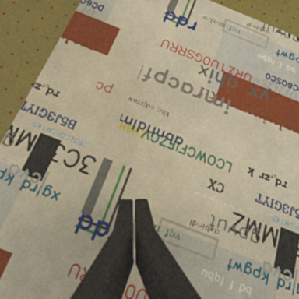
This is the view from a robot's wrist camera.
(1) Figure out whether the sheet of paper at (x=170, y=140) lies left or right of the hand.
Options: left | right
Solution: right
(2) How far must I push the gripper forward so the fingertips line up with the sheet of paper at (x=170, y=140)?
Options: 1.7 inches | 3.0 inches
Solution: 1.7 inches
